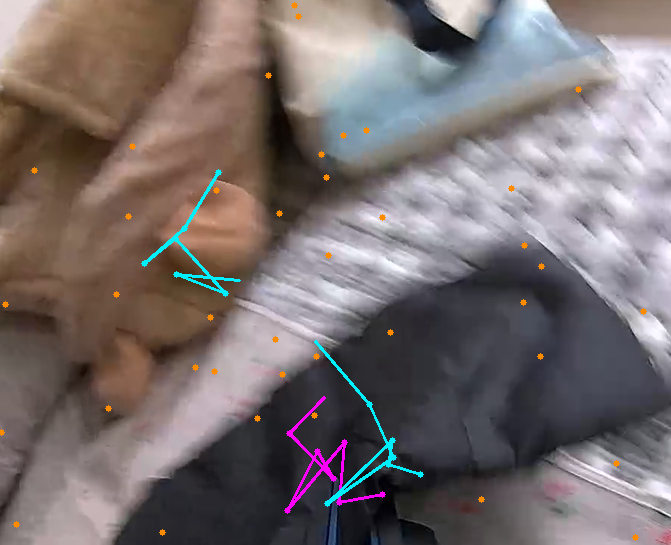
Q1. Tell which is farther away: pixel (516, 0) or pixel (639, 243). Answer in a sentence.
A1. That's pixel (516, 0).

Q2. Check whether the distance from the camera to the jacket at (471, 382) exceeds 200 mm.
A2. no

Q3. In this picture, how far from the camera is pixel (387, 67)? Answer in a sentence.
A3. It's about 328 mm away.

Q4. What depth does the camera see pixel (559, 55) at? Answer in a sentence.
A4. I'd say 254 mm.

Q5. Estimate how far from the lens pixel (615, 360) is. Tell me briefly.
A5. 135 mm or so.

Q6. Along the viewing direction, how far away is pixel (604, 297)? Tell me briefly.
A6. 165 mm or so.

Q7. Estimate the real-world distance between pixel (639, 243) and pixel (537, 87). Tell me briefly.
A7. About 140 mm, straight-line.

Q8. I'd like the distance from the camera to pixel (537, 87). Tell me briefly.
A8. Approximately 262 mm.

